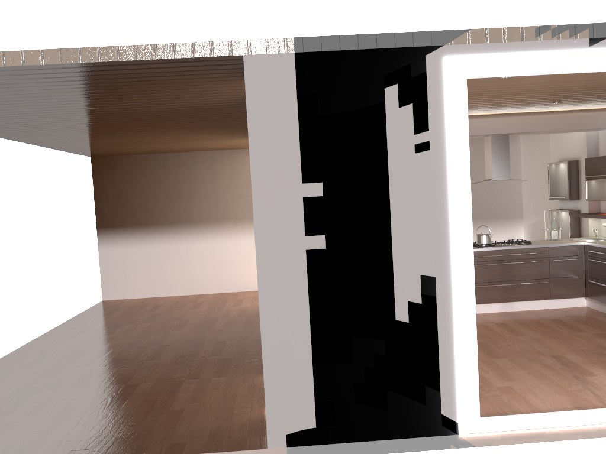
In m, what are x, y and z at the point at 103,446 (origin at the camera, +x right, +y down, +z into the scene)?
(-1.46, 1.60, 3.84)

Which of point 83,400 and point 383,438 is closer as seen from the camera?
point 383,438

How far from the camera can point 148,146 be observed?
335 inches

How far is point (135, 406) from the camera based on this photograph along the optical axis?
457 cm

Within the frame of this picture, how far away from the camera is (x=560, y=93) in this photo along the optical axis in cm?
575

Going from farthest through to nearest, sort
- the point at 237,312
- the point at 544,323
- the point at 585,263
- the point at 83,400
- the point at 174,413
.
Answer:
the point at 237,312
the point at 585,263
the point at 544,323
the point at 83,400
the point at 174,413

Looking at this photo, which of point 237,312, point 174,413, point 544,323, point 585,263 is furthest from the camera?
point 237,312

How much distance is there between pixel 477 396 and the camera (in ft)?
12.2

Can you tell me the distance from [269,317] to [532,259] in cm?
483

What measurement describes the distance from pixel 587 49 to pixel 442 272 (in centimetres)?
181

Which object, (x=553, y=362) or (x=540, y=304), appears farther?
(x=540, y=304)

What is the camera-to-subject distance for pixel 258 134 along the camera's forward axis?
3.53 m

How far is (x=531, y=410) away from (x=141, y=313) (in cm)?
630

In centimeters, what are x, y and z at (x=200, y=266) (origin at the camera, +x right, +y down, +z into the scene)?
(-195, 75, 995)

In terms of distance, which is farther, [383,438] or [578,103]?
[578,103]

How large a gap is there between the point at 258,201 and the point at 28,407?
3014 mm

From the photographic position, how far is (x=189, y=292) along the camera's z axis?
392 inches

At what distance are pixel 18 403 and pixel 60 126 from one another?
3.02 m

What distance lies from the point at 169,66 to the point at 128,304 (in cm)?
658

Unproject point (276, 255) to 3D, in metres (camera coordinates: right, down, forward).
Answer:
(-0.18, 0.20, 3.58)

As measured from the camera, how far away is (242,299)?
9227 mm

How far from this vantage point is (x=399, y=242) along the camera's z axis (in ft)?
11.8

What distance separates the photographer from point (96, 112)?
5275 mm
